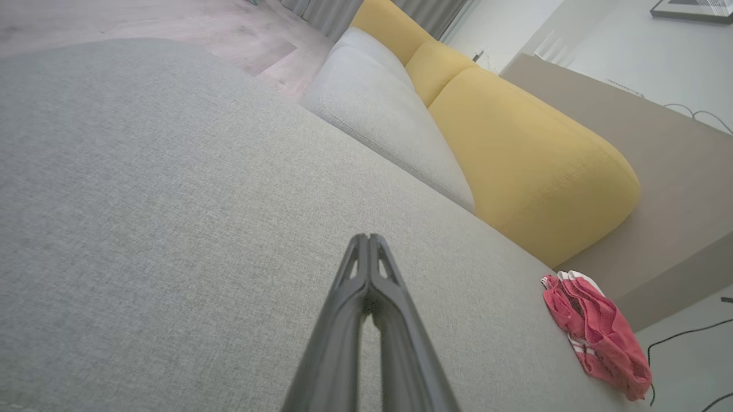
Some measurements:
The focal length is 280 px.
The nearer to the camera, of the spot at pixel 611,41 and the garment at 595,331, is the garment at 595,331.
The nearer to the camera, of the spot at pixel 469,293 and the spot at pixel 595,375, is the spot at pixel 469,293.
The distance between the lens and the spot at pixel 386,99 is 908 millimetres.
